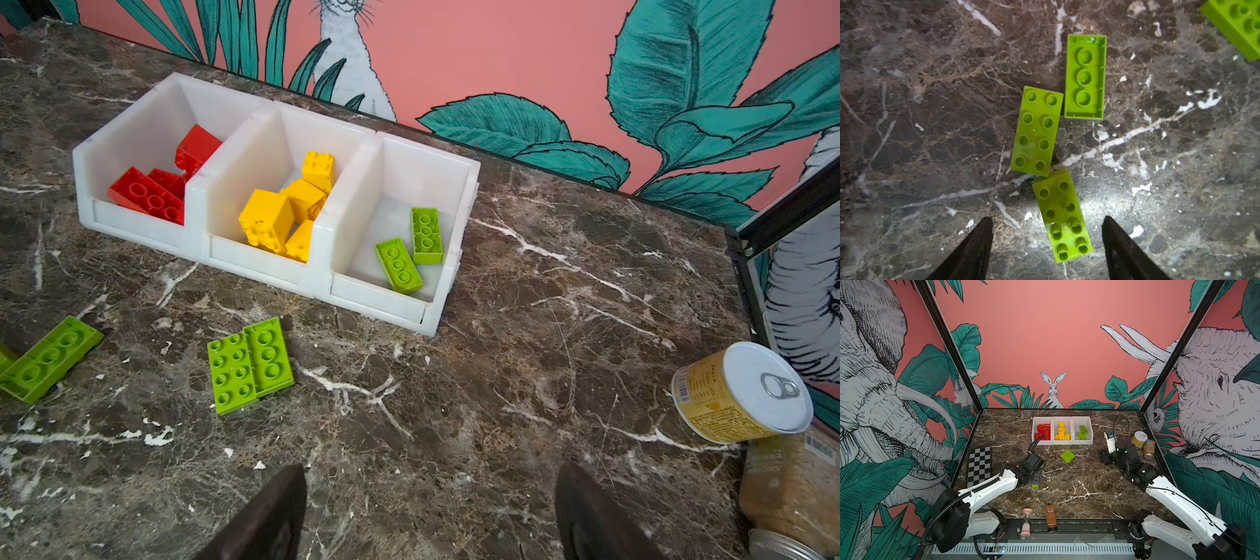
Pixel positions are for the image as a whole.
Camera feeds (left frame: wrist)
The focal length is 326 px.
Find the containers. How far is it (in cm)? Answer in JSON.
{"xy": [199, 196], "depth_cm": 29.2}
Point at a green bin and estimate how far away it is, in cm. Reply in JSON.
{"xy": [385, 299], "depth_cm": 30.3}
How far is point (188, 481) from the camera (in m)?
0.25
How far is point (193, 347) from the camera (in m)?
0.30
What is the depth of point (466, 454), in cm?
28.6
